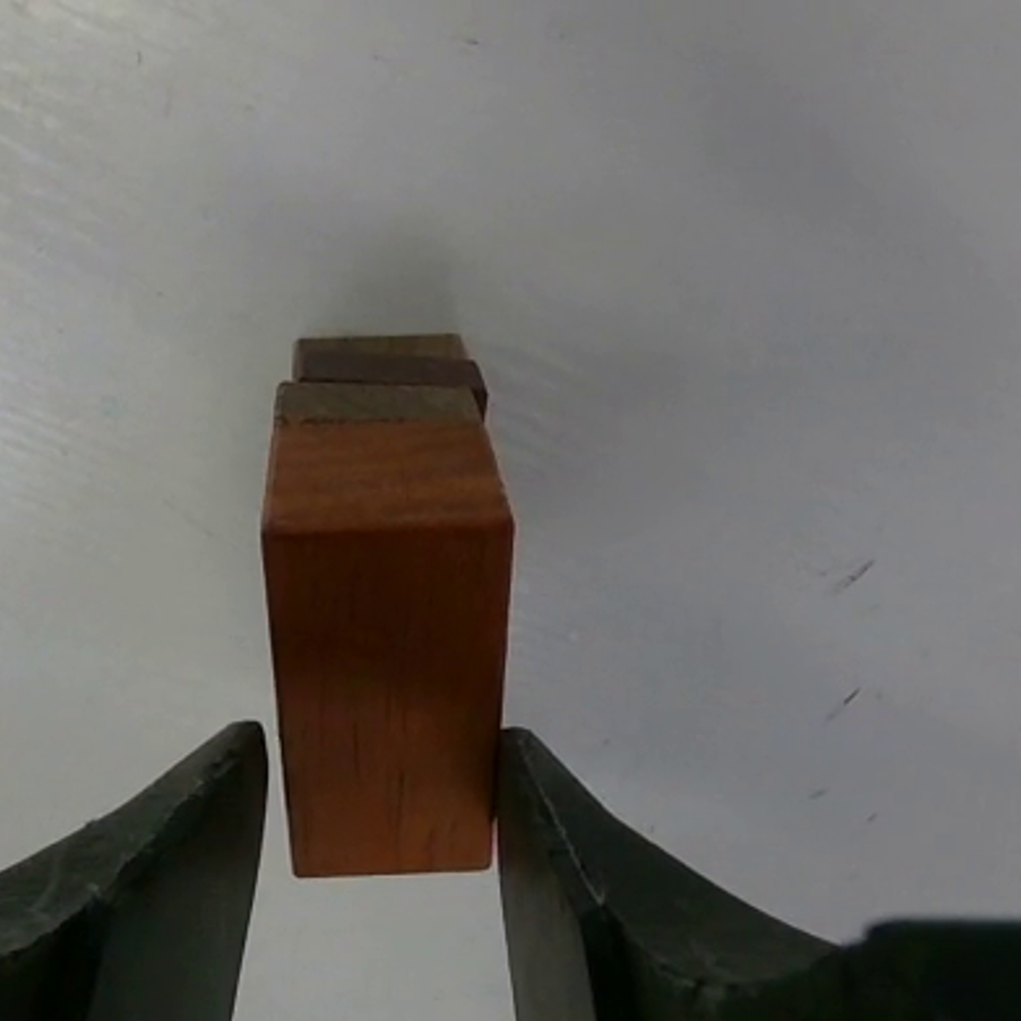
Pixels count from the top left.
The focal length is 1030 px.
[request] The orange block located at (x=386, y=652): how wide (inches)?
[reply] 1.1 in
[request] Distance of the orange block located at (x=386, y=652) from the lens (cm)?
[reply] 12.9 cm
